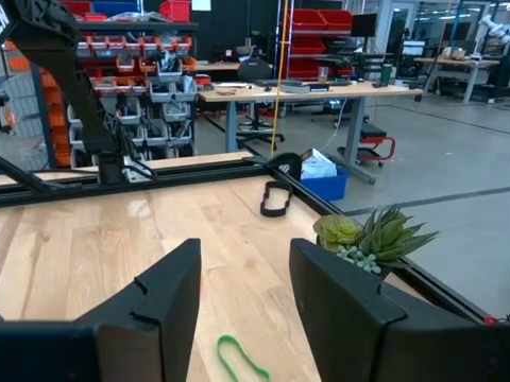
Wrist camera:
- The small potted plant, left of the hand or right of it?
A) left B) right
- B
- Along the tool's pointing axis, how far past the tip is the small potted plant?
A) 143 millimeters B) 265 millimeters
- B
